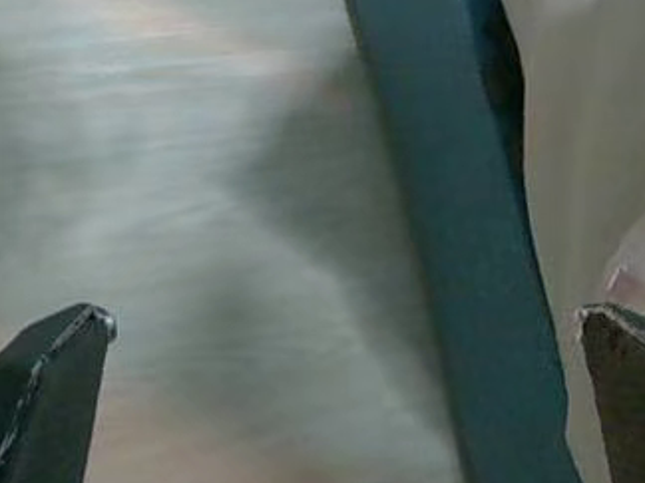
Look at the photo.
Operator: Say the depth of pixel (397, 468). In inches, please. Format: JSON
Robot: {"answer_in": 30}
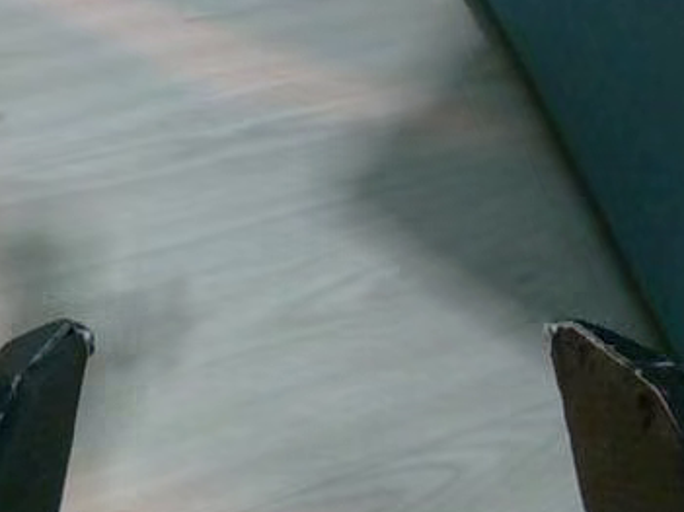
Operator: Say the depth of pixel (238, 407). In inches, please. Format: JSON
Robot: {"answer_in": 22}
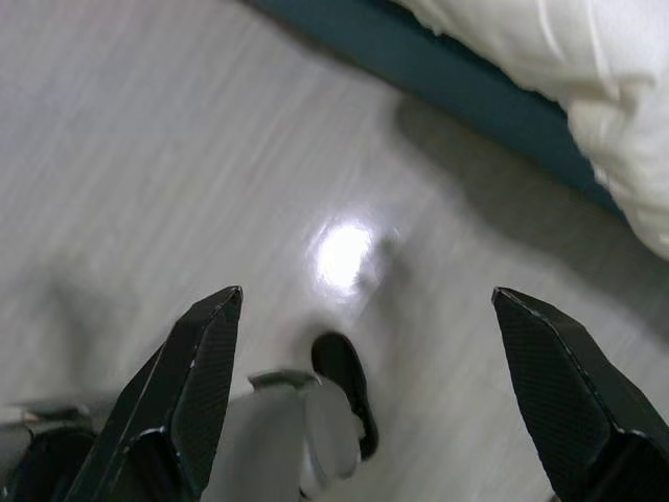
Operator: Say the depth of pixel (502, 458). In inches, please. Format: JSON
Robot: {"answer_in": 25}
